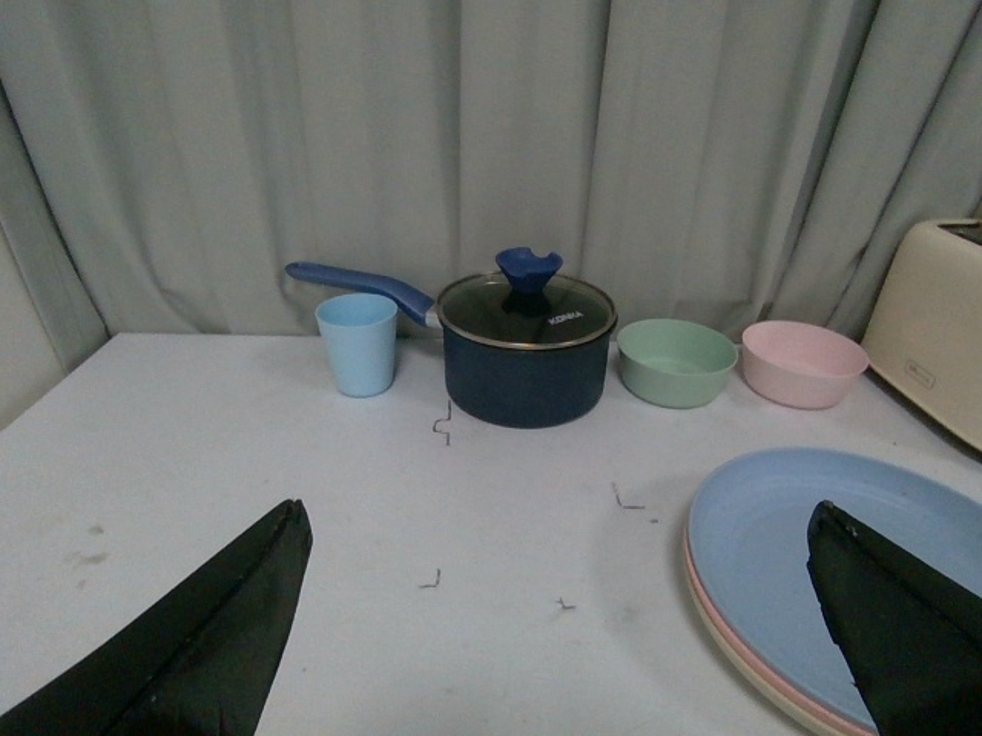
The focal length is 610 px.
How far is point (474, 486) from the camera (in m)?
0.496
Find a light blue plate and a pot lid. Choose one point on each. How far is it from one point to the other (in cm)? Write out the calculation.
Light blue plate: pixel (755, 505), depth: about 45.7 cm
Pot lid: pixel (507, 307), depth: about 56.5 cm
Difference in the image plane: about 24.4 cm
Depth difference = 56.5 - 45.7 = 10.8 cm
Straight-line distance = sqrt(difference in the image plane^2 + depth difference^2) = sqrt(24.4^2 + 10.8^2) = 26.7 cm
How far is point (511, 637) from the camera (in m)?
0.374
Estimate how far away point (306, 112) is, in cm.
54.8
